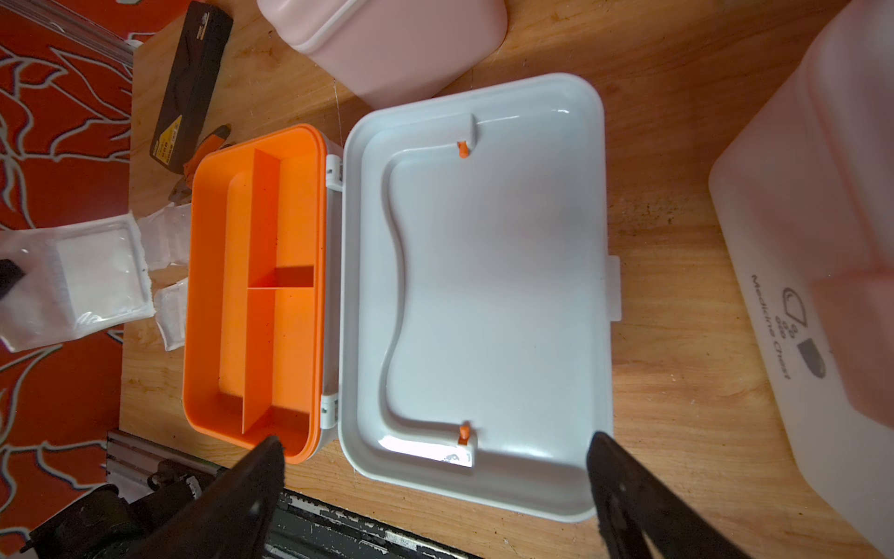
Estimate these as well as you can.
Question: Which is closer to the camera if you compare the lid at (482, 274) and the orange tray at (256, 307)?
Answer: Comparing the lid at (482, 274) and the orange tray at (256, 307), the smaller distance from the camera belongs to the lid.

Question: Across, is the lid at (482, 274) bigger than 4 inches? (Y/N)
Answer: Y

